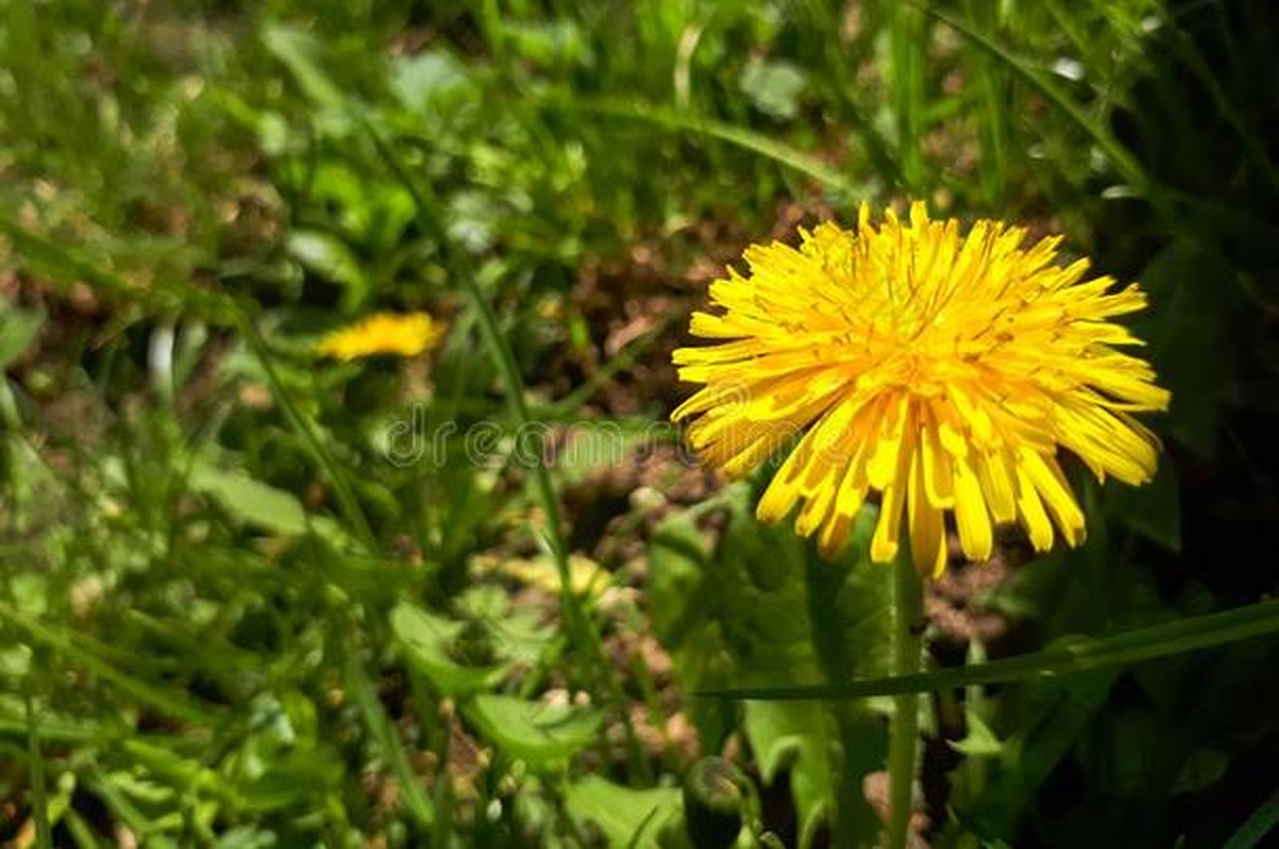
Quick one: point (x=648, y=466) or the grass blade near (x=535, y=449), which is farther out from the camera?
point (x=648, y=466)
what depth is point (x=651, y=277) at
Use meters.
0.378 meters
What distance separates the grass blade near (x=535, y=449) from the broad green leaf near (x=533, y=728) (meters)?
0.036 meters
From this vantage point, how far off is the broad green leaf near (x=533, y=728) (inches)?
10.6 inches
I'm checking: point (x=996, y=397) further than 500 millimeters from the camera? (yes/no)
no
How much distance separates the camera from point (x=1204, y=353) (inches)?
11.5 inches
